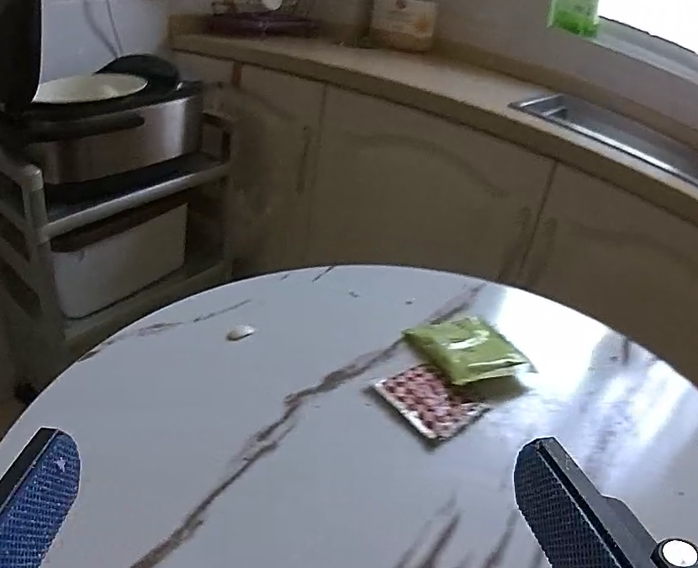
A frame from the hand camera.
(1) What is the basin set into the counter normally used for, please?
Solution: Washing dishes and food
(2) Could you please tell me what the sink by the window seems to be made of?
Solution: It seems to be made of shiny metal, probably stainless steel.
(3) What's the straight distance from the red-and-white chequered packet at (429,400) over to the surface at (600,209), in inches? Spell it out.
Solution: Twenty-four inches
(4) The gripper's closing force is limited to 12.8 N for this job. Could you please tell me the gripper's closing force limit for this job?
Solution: The gripper's closing force is limited to 12.8 N.
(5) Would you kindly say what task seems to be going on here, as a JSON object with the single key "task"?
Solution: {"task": "picking up or tidying small items from a table"}
